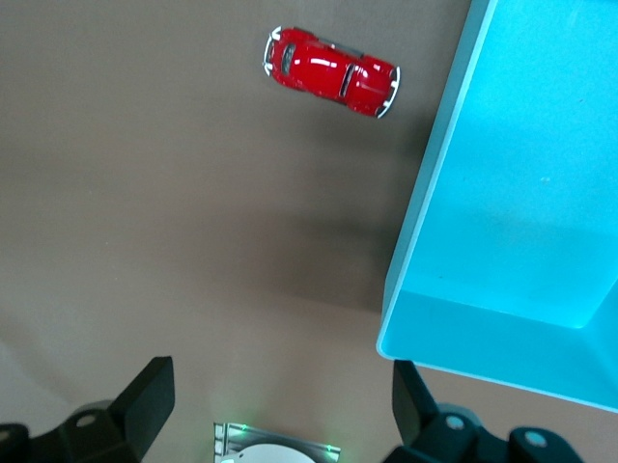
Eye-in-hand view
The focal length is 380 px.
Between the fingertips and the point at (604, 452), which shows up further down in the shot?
In the shot, the point at (604, 452) appears further down.
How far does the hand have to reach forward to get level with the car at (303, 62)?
The approach depth from the fingertips to the car at (303, 62) is about 0.158 metres.
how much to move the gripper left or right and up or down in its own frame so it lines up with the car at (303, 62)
The sideways and vertical offset from the gripper's axis to the car at (303, 62) is 0.006 metres right and 0.181 metres up.
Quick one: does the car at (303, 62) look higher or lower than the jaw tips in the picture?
In the picture, the car at (303, 62) appears higher than the jaw tips.
